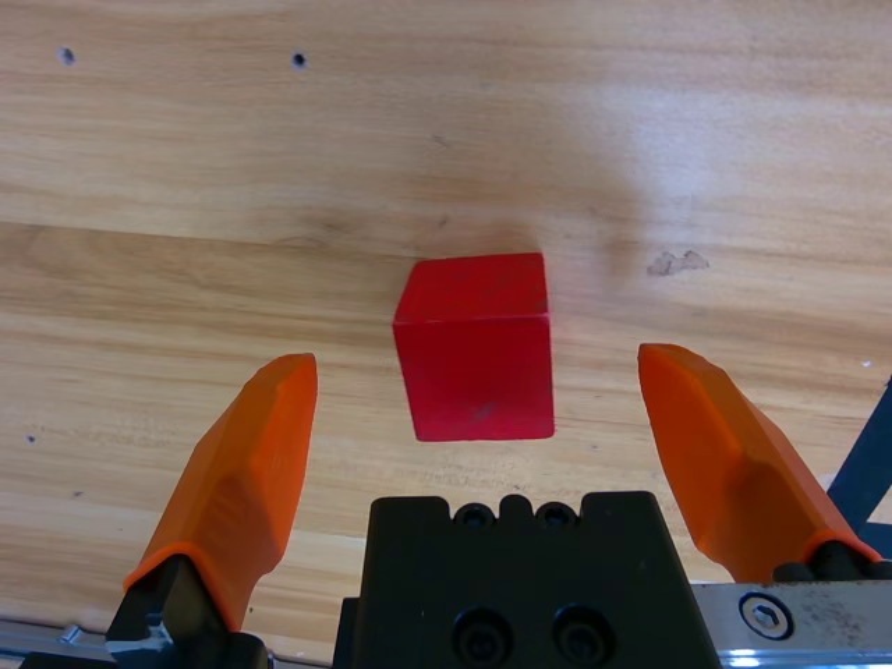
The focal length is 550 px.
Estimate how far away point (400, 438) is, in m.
0.213
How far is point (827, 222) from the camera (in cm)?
15.3
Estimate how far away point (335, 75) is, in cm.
14.8
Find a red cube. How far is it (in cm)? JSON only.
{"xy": [471, 335], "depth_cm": 13.7}
